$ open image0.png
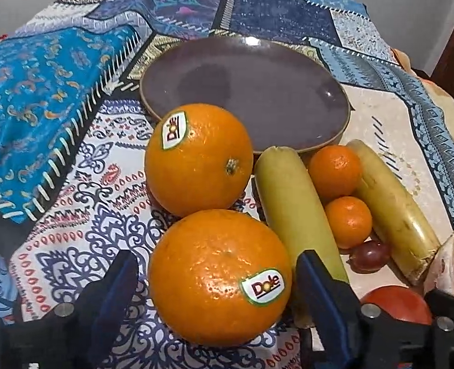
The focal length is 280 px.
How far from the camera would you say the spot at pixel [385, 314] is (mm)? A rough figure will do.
70
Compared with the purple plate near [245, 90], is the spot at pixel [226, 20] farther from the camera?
yes
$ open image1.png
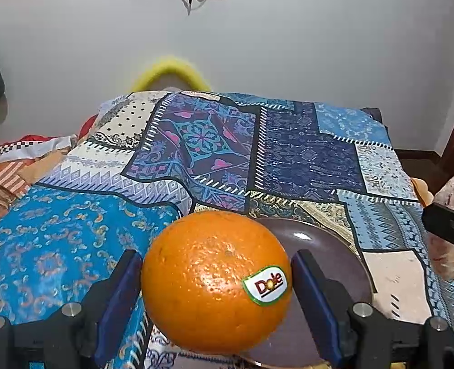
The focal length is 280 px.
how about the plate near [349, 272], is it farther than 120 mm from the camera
yes
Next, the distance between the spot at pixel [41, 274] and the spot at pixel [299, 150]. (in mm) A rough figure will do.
465
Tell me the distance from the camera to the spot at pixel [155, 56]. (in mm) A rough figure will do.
1148
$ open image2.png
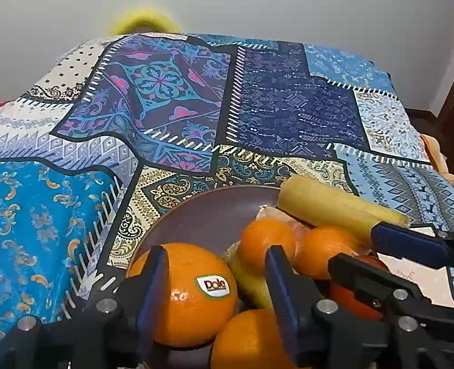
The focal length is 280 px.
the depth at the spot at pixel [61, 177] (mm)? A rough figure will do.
228
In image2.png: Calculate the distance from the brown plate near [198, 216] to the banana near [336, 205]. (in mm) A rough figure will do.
110
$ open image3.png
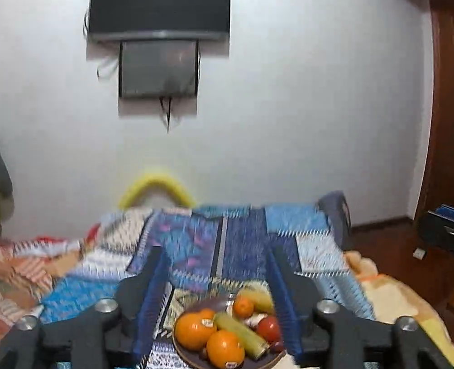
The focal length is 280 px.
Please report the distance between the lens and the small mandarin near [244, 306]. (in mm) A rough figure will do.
446
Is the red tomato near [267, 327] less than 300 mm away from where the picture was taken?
no
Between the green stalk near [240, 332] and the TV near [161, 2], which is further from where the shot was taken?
TV
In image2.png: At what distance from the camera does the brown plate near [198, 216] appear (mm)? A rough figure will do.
228
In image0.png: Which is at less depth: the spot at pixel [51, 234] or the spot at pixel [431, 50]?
spot at pixel [51, 234]
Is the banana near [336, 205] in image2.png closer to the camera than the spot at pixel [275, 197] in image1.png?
yes
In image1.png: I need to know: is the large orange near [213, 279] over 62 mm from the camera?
yes
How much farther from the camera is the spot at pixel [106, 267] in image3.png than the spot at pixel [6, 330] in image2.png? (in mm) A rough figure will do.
432
